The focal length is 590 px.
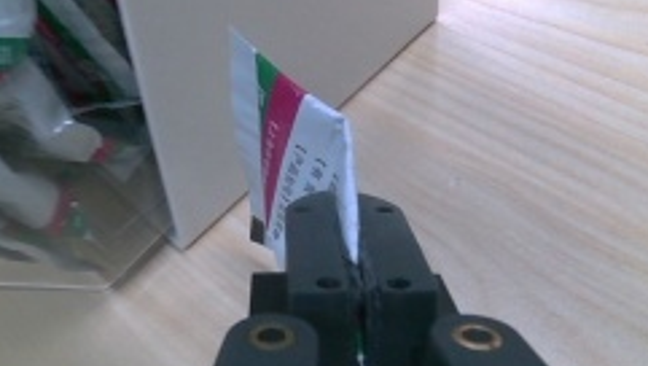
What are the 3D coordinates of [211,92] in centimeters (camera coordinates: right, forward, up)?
(-3.0, 15.3, 2.4)

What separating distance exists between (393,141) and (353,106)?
0.02m

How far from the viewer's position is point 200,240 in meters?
0.18

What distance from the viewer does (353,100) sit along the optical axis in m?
0.21

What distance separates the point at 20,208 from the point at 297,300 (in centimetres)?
9.8

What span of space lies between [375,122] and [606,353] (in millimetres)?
97

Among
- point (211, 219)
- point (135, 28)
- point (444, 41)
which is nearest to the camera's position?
point (135, 28)

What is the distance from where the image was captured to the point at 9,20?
11.3 cm

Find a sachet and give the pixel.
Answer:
[294, 160]

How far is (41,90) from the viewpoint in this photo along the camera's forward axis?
12.9cm

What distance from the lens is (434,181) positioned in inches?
7.17

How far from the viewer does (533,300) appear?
156 millimetres

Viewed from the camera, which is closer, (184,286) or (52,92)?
(52,92)

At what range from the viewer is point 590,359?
145 millimetres

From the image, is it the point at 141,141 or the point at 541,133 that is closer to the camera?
the point at 141,141

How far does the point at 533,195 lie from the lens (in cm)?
17.4

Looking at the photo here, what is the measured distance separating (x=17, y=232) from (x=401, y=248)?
0.11 m

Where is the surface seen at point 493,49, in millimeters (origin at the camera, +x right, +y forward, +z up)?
(59, 210, 46)
